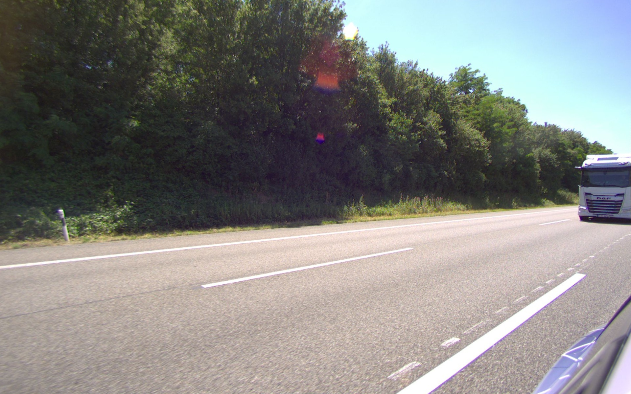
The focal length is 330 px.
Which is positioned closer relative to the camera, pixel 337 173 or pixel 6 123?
pixel 6 123

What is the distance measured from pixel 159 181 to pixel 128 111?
12.6ft

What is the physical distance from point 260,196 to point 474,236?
11.7 metres

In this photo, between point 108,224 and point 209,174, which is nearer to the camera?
point 108,224

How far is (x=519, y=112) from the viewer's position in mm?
52530

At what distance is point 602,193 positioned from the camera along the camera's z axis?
18875 millimetres

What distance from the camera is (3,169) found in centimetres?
1232

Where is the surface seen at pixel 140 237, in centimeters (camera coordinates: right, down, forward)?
(-578, 146, 1106)

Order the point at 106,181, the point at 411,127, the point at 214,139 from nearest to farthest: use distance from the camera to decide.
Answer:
the point at 106,181, the point at 214,139, the point at 411,127

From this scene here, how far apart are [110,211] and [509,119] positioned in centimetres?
5173

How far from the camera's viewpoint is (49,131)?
43.1 ft

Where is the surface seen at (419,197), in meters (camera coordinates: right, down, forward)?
(8.39, 0.30, 25.40)

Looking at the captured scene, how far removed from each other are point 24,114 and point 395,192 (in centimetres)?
2399

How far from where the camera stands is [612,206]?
18529 mm

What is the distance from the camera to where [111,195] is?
14.0 meters

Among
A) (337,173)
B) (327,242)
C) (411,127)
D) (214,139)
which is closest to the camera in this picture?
(327,242)

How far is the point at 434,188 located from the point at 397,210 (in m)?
10.1

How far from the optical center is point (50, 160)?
13546mm

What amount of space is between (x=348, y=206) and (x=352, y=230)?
7921 mm

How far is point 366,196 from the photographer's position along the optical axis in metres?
24.9

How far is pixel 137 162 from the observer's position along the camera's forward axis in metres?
15.8

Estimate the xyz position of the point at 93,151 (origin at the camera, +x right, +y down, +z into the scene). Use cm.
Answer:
(-1016, -187, 1524)

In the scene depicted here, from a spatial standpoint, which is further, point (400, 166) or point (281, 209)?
point (400, 166)
